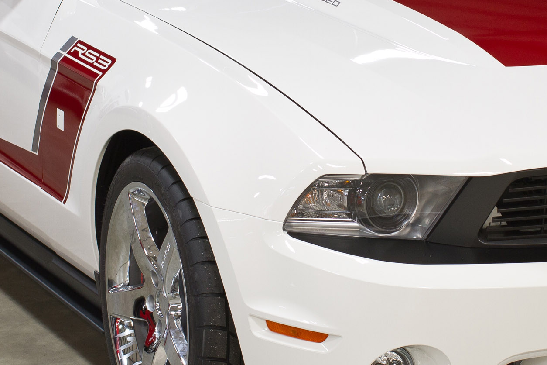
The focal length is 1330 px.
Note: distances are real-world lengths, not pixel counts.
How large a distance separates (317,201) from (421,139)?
20cm

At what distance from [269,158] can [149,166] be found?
1.11 ft

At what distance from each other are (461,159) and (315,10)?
2.08ft

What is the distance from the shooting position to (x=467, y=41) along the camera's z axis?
95.7 inches

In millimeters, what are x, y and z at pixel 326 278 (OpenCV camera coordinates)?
(85, 152, 2127)

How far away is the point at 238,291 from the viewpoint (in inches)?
88.6

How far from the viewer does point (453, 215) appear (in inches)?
84.4

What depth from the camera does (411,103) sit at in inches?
87.8

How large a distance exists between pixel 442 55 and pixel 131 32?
0.64 meters

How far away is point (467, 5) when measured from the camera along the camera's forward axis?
8.61 feet

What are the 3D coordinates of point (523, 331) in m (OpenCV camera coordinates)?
(0.40, 0.24, 2.12)

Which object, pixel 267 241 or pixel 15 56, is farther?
pixel 15 56

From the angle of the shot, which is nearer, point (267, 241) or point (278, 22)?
point (267, 241)

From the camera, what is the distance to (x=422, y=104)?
223cm

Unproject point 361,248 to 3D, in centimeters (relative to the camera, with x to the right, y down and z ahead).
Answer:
(14, 11, 215)

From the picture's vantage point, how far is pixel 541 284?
210 cm

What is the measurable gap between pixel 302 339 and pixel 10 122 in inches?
44.6

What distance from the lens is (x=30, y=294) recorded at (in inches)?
143

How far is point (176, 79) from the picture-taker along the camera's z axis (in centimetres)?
244

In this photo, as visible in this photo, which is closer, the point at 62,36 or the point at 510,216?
the point at 510,216

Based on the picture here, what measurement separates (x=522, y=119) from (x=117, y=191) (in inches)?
32.8
